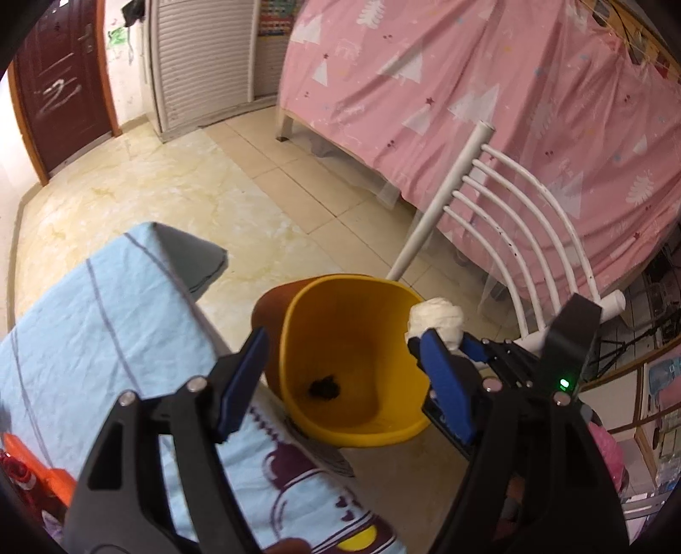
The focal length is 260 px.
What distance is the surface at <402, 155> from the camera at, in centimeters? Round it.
About 107 cm from the camera.
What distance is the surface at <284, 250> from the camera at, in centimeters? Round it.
About 114 cm from the camera.
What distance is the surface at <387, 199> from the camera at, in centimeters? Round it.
About 123 cm from the camera.
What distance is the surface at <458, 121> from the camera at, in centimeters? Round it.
About 86 cm from the camera.
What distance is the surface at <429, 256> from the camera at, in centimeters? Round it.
About 129 cm from the camera.
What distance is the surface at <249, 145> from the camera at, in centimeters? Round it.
About 151 cm from the camera.
